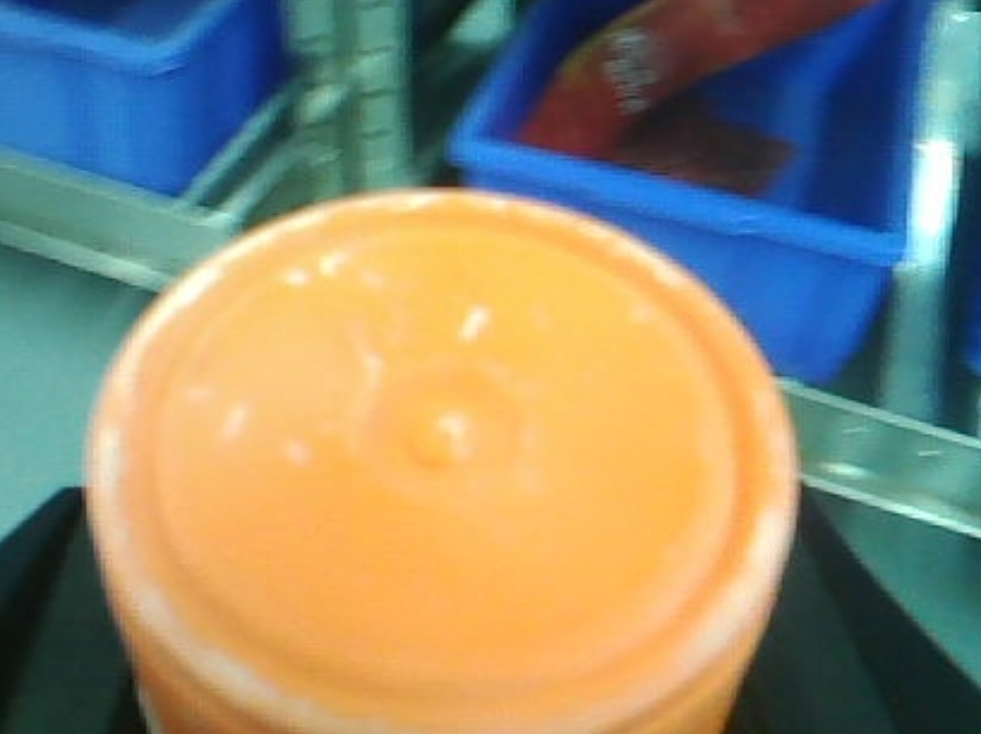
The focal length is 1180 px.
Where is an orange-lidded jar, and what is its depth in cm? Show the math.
Position in the image: (442, 447)
Endpoints: (89, 520), (795, 520)
Size in pixels = 795 − 89 = 706 px
Real size ≈ 5.1 cm
Depth = focal length × real size ÷ size in pixels = 1180 × 5.1 ÷ 706 = 8.5 cm
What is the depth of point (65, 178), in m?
1.22
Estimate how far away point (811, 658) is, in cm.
9.1
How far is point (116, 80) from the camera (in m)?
1.10
